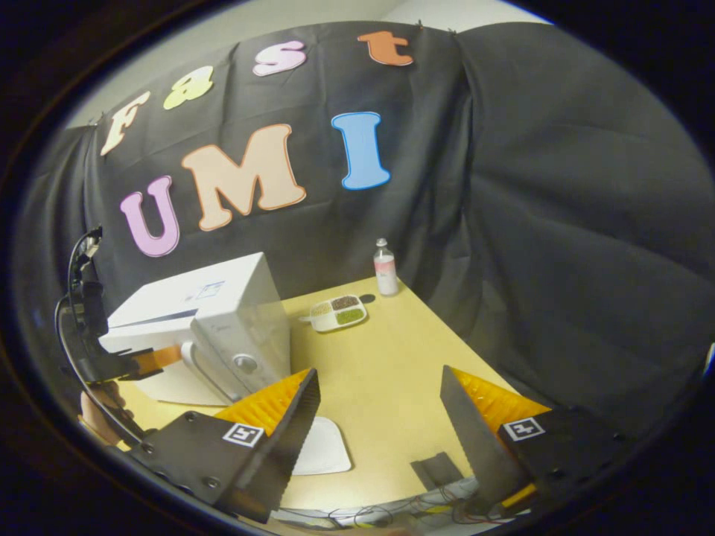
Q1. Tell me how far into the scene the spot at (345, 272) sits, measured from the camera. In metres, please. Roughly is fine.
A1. 0.82 m

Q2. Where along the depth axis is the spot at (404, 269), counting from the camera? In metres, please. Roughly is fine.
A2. 0.85 m

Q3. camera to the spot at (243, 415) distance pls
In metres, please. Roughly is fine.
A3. 0.08 m

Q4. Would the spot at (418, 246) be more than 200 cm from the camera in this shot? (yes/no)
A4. no

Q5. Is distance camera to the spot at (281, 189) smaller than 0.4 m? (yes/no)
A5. no

